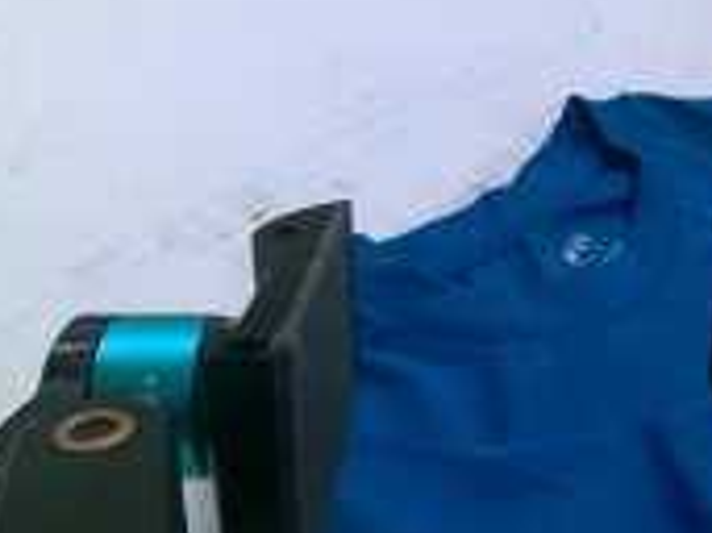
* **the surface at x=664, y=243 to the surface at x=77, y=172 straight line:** 186 mm
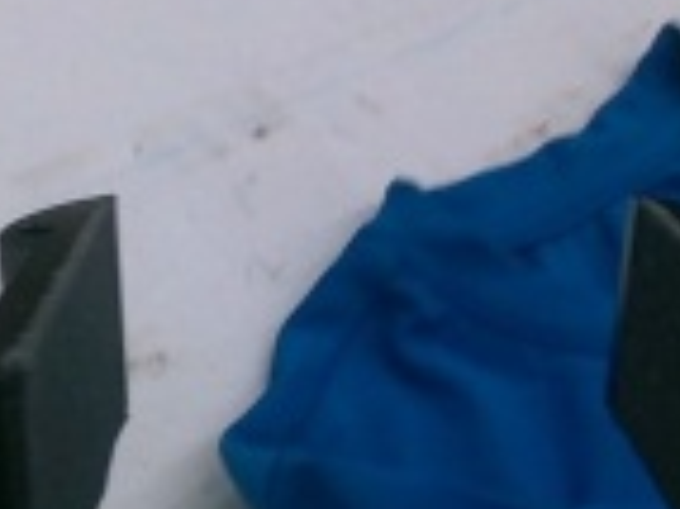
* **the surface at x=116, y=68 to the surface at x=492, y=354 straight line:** 108 mm
